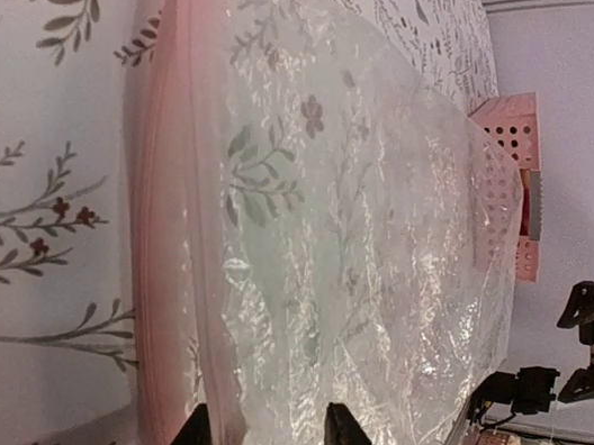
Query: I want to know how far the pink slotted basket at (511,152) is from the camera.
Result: That's 36.9 cm.
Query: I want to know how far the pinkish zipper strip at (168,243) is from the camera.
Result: That's 9.7 cm.
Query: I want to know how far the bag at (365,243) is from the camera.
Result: That's 18.9 cm.
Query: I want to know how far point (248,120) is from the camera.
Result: That's 12.2 cm.
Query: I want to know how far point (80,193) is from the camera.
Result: That's 7.8 cm.
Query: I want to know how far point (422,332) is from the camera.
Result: That's 26.0 cm.
